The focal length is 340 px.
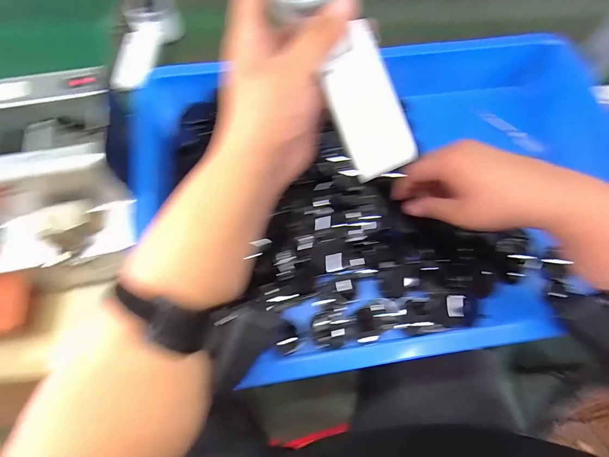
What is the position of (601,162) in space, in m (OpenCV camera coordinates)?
(0.368, -0.081, 0.421)

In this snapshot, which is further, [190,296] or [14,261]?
[14,261]

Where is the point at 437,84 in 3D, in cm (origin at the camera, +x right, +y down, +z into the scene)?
(23.7, -25.6, 60.6)

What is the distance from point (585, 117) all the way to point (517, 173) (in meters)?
0.250

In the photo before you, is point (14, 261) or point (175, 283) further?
point (14, 261)

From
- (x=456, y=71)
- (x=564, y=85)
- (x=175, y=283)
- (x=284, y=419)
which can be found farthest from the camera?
(x=284, y=419)

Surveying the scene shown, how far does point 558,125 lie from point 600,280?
0.936 feet

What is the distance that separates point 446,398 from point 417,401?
37 mm

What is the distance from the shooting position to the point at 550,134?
486mm

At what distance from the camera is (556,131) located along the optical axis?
47.9cm

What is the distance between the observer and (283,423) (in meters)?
0.951

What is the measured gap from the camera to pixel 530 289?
376 mm

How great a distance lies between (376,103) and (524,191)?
172mm

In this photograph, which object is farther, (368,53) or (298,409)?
(298,409)

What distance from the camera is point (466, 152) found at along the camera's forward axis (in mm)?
328

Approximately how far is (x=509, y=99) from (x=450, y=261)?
31.4cm

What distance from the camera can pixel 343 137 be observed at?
0.237 metres

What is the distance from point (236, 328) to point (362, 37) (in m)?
0.217

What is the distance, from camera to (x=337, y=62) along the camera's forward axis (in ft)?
0.750

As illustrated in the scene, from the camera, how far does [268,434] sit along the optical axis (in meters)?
0.935

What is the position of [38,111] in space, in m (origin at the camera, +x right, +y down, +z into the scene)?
(-0.270, -0.119, 0.346)

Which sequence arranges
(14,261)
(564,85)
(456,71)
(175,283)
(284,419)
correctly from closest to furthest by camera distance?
1. (175,283)
2. (14,261)
3. (564,85)
4. (456,71)
5. (284,419)

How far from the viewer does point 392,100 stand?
23.5cm
